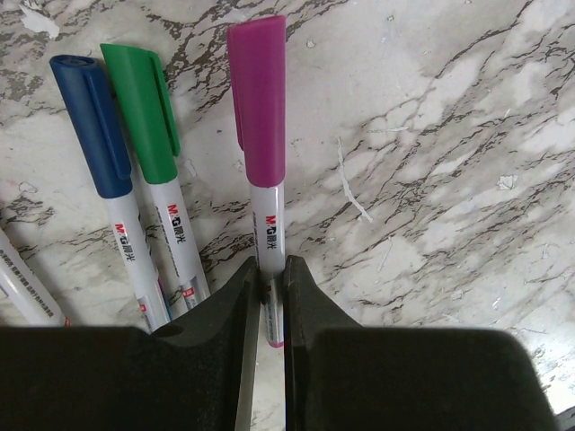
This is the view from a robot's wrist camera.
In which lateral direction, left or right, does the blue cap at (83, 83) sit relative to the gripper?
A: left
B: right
A
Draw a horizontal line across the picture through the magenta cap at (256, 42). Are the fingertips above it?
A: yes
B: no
B
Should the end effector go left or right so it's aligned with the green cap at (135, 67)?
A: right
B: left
B
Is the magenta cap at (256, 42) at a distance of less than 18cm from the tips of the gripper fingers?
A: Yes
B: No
A
